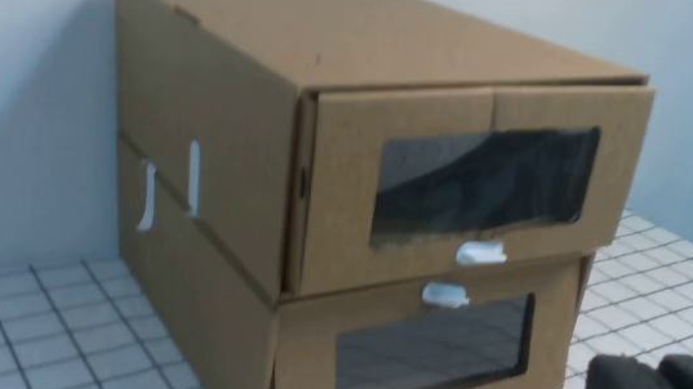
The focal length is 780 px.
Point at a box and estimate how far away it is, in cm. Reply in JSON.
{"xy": [359, 135], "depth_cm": 40.6}
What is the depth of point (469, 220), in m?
0.485
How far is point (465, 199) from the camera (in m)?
0.479
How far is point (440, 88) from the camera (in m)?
0.427
